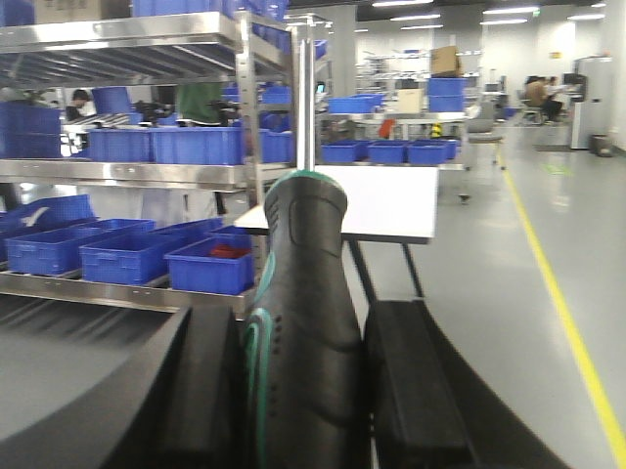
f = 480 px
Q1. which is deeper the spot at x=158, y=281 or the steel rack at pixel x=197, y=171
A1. Looks like the spot at x=158, y=281.

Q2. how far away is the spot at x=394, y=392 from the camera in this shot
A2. It's 7.9cm away.

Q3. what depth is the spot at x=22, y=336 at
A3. Around 233.0cm.

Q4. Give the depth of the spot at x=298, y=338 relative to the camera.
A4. The camera is 9.4cm from the spot at x=298, y=338.

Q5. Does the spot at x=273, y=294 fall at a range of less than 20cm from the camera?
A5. Yep

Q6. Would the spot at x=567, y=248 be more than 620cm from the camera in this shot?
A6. Nope

